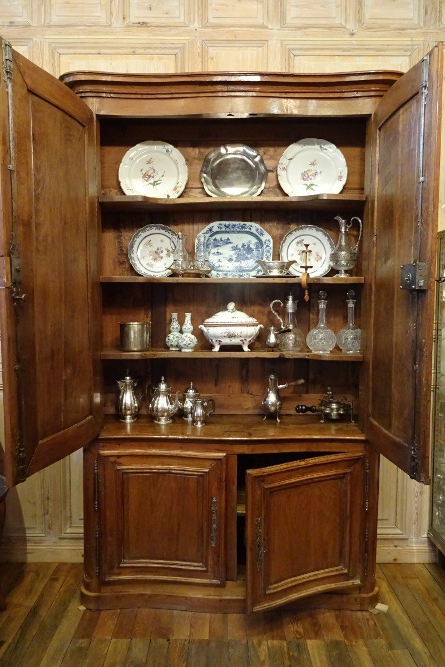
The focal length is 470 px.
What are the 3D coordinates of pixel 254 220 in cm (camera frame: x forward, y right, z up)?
(229, 16, 55)

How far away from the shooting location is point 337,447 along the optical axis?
201 centimetres

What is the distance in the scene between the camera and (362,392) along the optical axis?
2.06 meters

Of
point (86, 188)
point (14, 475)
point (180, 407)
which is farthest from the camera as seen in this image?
point (180, 407)

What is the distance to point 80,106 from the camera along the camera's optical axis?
1.85 m

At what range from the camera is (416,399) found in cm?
157

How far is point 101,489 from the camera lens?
2.00 metres

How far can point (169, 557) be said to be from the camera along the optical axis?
2021 mm

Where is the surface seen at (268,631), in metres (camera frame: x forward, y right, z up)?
(1.93, 0.19, -1.22)

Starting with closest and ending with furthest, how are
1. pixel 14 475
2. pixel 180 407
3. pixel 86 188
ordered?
pixel 14 475
pixel 86 188
pixel 180 407

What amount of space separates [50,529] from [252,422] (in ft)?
4.00

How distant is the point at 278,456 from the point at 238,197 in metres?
1.22

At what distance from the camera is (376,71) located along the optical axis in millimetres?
1896

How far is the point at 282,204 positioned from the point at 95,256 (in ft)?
2.81

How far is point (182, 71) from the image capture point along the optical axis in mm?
2215

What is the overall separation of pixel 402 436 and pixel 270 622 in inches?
39.6

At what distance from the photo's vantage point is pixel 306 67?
89.0 inches

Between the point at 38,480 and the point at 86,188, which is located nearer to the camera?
the point at 86,188

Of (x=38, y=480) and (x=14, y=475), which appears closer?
(x=14, y=475)

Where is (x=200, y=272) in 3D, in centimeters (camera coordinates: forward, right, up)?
(214, -10, 28)

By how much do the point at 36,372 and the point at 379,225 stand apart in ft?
4.65

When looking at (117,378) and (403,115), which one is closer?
(403,115)

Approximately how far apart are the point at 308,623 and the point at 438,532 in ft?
2.65
